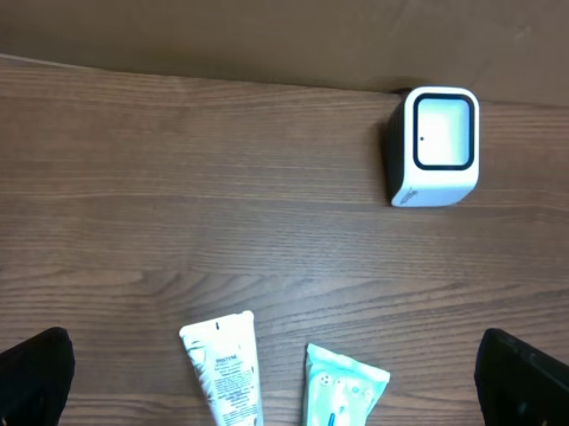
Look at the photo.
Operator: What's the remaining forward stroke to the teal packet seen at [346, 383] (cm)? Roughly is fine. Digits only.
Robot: 20
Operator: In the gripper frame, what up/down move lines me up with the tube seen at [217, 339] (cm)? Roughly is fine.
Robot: 21 down
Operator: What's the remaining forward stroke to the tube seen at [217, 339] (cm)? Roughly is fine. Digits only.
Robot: 22
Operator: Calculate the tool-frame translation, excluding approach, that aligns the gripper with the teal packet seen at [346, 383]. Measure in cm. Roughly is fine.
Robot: 8 right, 25 down
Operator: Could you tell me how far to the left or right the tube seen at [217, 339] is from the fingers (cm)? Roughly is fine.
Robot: 5 left
